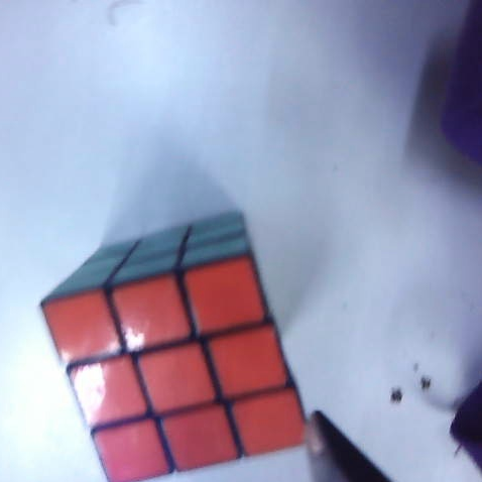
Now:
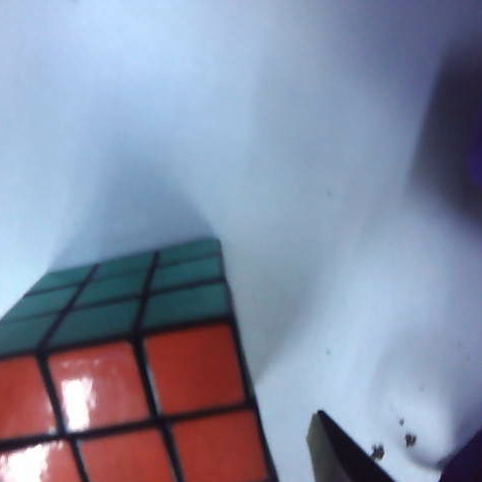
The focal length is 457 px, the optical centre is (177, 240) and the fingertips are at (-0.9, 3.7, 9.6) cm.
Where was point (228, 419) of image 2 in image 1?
[252, 334]
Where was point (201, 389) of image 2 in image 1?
[229, 311]
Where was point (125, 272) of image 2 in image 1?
[164, 240]
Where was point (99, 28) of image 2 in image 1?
[137, 45]
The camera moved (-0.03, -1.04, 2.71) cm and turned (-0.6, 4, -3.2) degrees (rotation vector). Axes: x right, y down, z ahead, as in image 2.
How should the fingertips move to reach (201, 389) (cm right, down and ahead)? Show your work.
Match in image 1: (229, 311)
Lens distortion: small
Corrected for the turn = (229, 311) rotated by (0.6, -4, 3.2) degrees = (193, 308)
Shift in y = 308 - 389 = -81 px
Pixels from centre = 308 - 240 = 68 px
Depth = (focal length * move down - pixels from centre * move ahead) / shift = (457 * (-1.04) - 68 * 2.71) / (-81) = (-475.28 - 184.28) / (-81) = -659.56 / (-81) = 8.1 cm
Right of the camera = (x - centre x) * depth / focal length = (201 - 177) * 8.1 / 457 = 0.4 cm
Down from the camera = (y - centre y) * depth / focal length = (389 - 240) * 8.1 / 457 = 2.6 cm
From the fingertips = (right, down, depth) - fingertips = (0.4, 2.6, 8.1) - (-0.9, 3.7, 9.6) = (1.3, -1.1, -1.5) cm
Would closing now pinch that exact spot? maybe
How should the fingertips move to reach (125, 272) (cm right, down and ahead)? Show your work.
Match in image 1: (164, 240)
Lens distortion: small
Corrected for the turn = (164, 240) rotated by (0.6, -4, 3.2) degrees = (132, 234)
Shift in y = 234 - 272 = -38 px
Pixels from centre = 234 - 240 = -6 px
Depth = (focal length * move down - pixels from centre * move ahead) / shift = (457 * (-1.04) - (-6) * 2.71) / (-38) = (-475.28 - (-16.26)) / (-38) = -459.02 / (-38) = 12.1 cm
Right of the camera = (x - centre x) * depth / focal length = (125 - 177) * 12.1 / 457 = -1.4 cm
Down from the camera = (y - centre y) * depth / focal length = (272 - 240) * 12.1 / 457 = 0.8 cm
From the fingertips = (right, down, depth) - fingertips = (-1.4, 0.8, 12.1) - (-0.9, 3.7, 9.6) = (-0.5, -2.9, 2.5) cm
Would closing now pinch that exact spot? no
